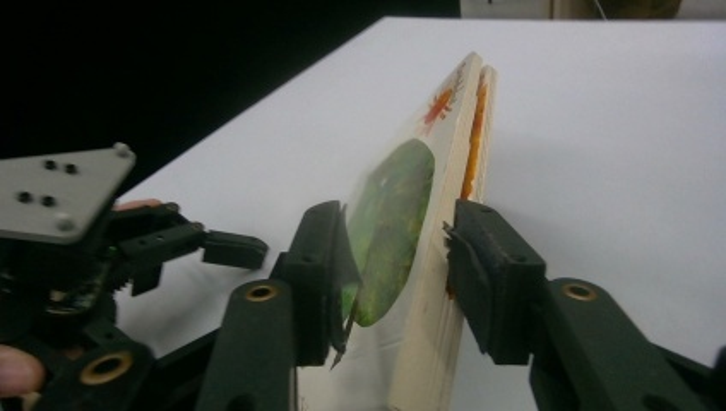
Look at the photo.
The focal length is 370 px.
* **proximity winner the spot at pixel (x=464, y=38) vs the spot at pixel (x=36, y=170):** spot at pixel (x=36, y=170)
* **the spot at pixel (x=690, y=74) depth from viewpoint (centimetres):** 27
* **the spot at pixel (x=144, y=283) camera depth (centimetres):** 22
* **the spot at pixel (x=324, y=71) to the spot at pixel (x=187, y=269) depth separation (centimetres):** 18
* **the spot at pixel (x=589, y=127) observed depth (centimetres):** 26
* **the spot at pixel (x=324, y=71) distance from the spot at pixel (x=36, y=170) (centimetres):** 35
